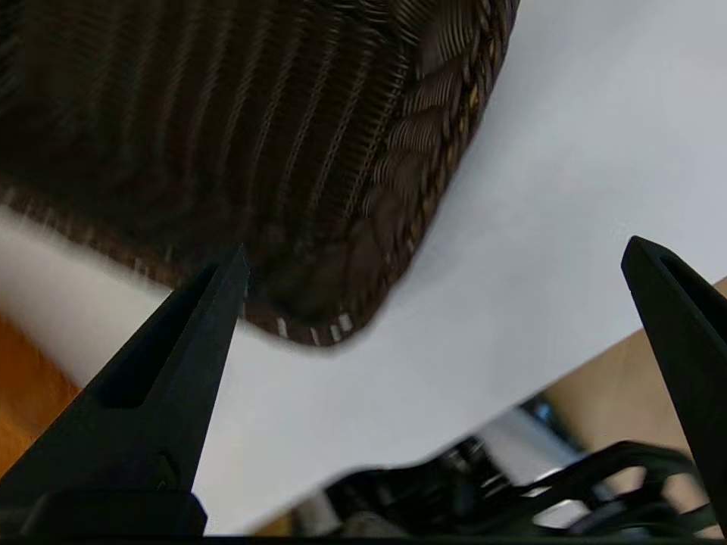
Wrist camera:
Q: Report the depth value at the spot at pixel (x=117, y=42).
A: 0.318 m
Q: Please verify whether the lens is less than 0.2 m from the spot at pixel (x=261, y=377). (yes/no)
A: No
Q: Estimate the true distance between the spot at pixel (x=131, y=71) and the spot at pixel (x=96, y=39).
A: 0.032 m
Q: Less than 0.15 m between the lens and the spot at pixel (x=131, y=71)? (yes/no)
A: No
Q: Find the distance between the spot at pixel (x=313, y=153) and the camera.
A: 0.333 m
Q: How far off is the spot at pixel (x=96, y=39) from whoever took this picture?
A: 0.316 m
